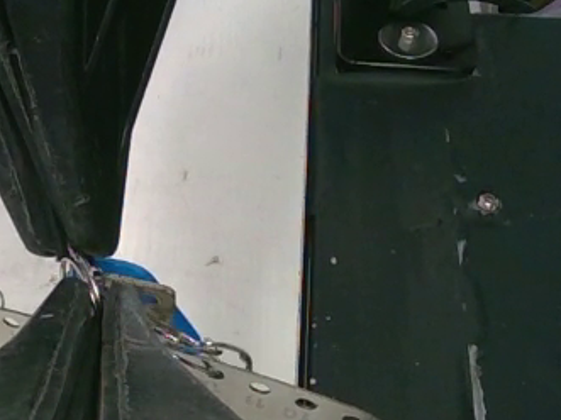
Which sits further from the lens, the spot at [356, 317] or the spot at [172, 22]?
The spot at [172, 22]
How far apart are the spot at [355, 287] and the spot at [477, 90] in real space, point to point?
13.6 cm
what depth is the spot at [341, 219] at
34.4 cm
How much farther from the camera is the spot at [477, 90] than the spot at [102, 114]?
25.9 cm
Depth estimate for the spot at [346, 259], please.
33.1 cm
